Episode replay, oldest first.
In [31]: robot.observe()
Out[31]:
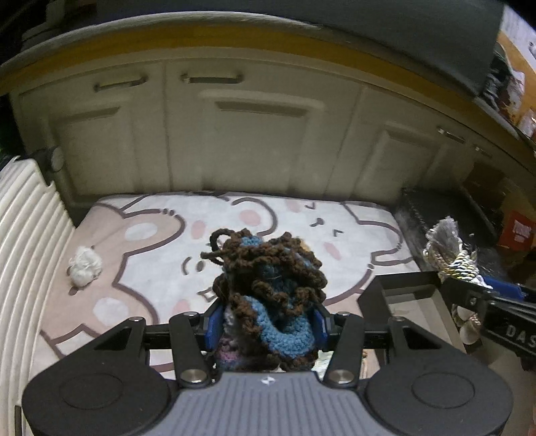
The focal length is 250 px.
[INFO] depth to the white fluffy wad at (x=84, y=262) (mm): 326
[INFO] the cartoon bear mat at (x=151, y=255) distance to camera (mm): 402
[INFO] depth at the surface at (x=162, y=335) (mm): 90
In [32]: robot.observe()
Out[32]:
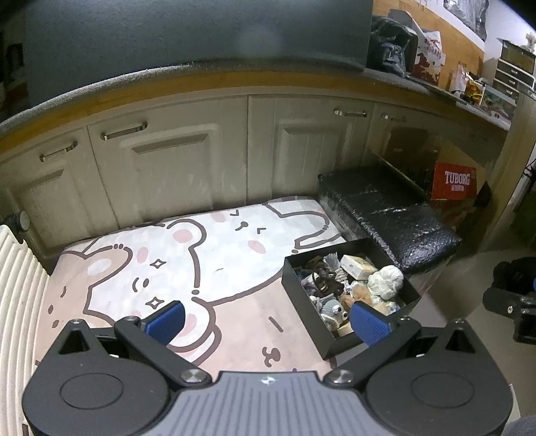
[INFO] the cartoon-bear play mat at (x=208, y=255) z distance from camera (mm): 519
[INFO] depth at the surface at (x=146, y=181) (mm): 519
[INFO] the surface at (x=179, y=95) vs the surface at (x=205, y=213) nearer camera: surface at (x=179, y=95)
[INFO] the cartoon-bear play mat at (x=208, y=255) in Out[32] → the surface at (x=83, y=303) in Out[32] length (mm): 297
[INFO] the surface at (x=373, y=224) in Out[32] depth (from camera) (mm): 505
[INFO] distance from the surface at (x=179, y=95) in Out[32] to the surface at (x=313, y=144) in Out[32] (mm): 349
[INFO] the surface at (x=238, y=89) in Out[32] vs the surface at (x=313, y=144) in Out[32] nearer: surface at (x=238, y=89) in Out[32]
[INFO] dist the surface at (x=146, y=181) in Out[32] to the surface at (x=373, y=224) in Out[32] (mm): 516
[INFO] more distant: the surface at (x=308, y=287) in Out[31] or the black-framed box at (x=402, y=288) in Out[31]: black-framed box at (x=402, y=288) in Out[31]
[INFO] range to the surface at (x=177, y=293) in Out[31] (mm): 363
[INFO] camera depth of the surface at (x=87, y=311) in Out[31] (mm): 312
